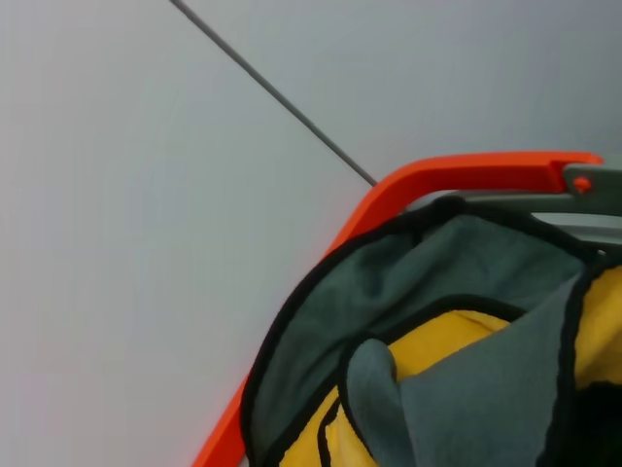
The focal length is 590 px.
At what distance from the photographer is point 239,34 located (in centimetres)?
46.4

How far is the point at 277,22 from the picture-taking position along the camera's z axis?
469 millimetres
